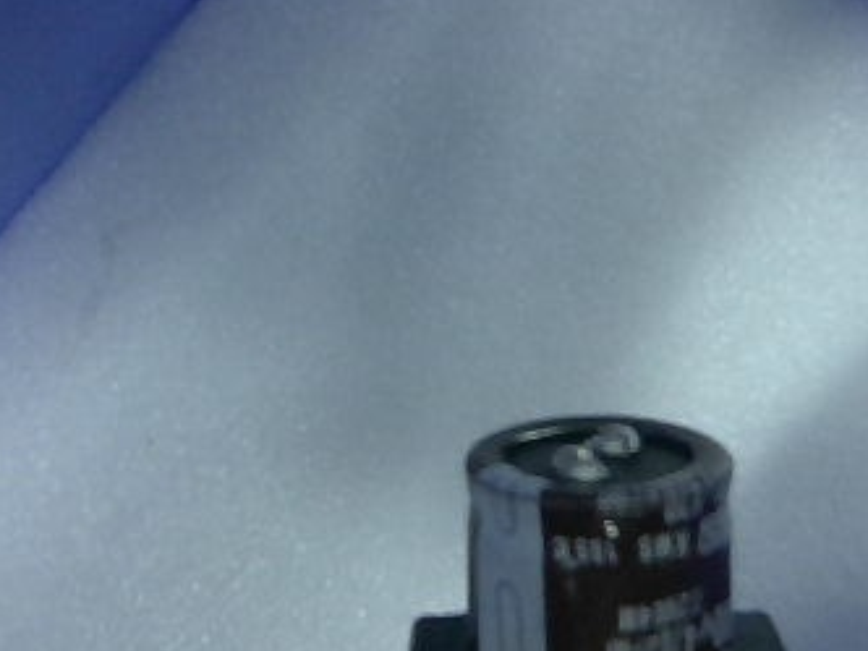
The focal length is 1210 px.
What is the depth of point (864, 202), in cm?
22.7
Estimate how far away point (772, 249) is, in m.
0.227
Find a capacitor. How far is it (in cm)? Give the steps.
Pixel: (602, 573)
Edges: (477, 641), (730, 641)
Size in pixels = 730 − 477 = 253 px
Physical size ≈ 2.9 cm
Depth = focal length × physical size / size in pixels = 1210 × 2.9 / 253 = 13.9 cm
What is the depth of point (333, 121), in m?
0.219
